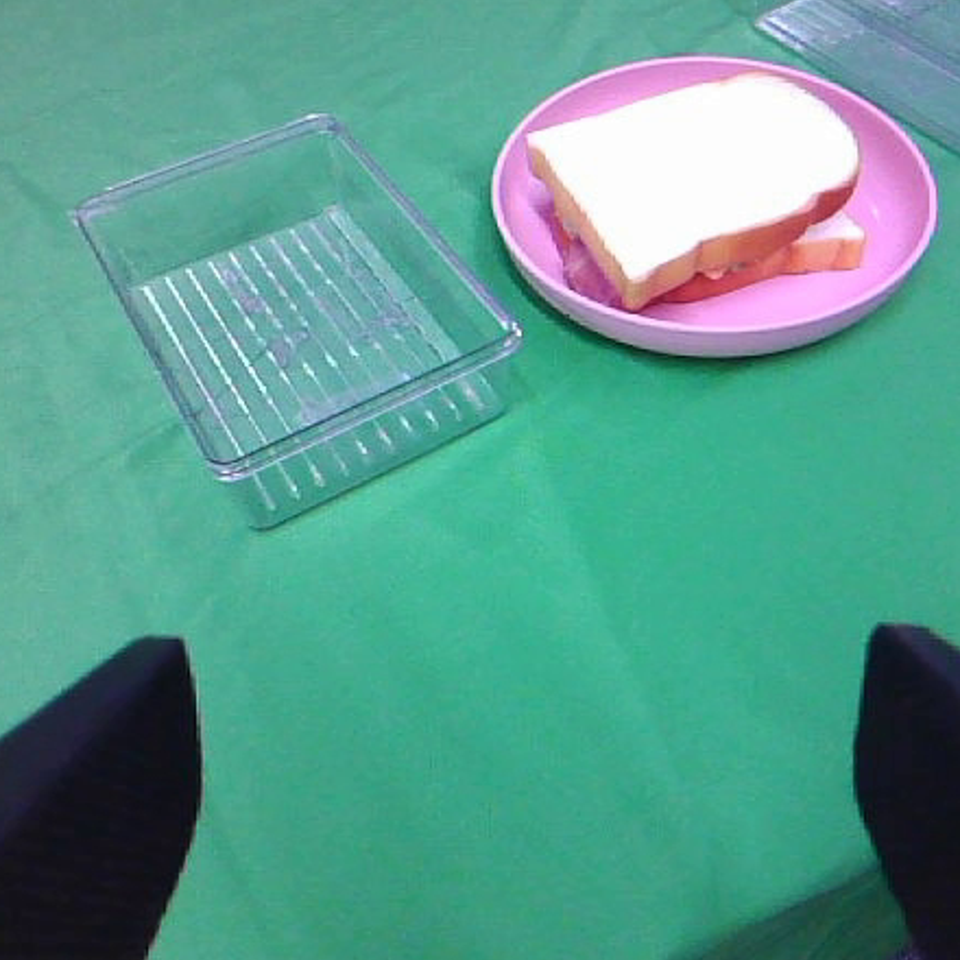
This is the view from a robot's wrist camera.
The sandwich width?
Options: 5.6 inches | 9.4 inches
5.6 inches
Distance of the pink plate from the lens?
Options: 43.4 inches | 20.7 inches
20.7 inches
